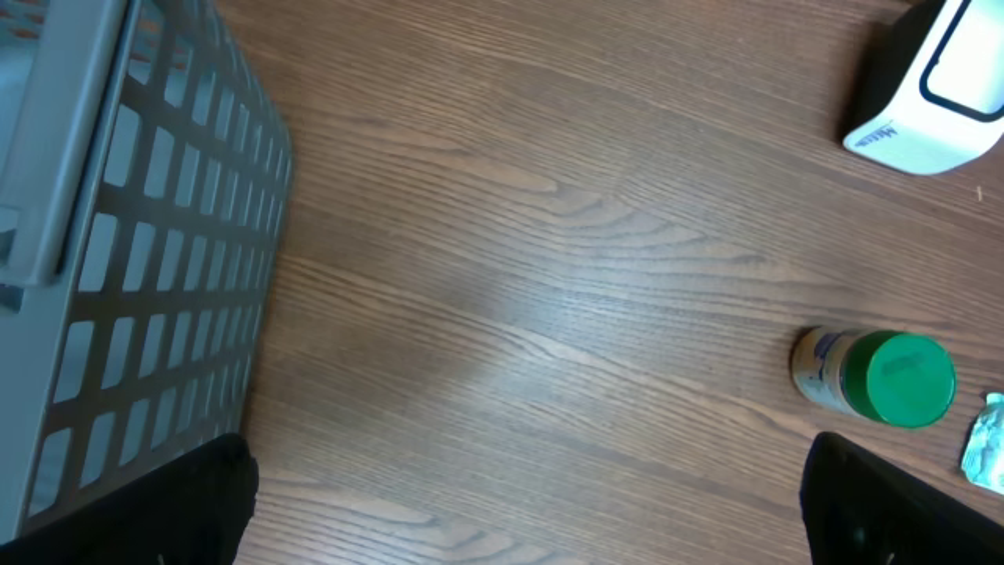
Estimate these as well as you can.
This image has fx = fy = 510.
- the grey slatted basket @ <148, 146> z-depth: 17.2 centimeters
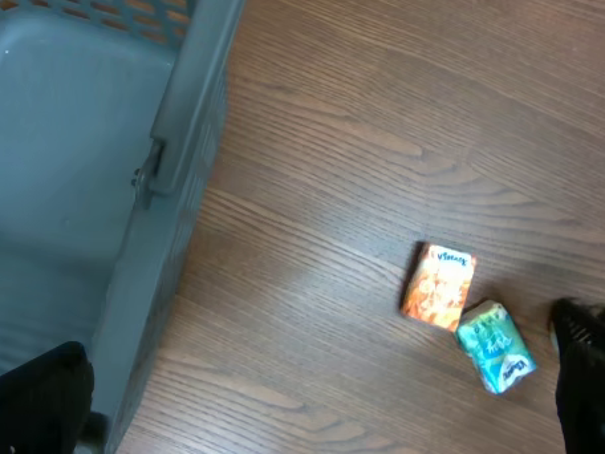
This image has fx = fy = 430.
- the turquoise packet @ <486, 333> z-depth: 41.1 centimeters
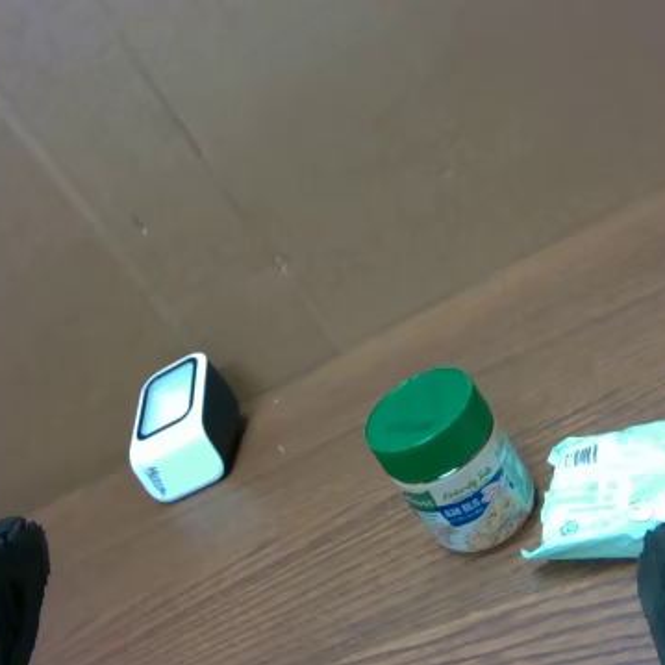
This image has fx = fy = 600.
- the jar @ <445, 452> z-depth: 29.7 centimeters
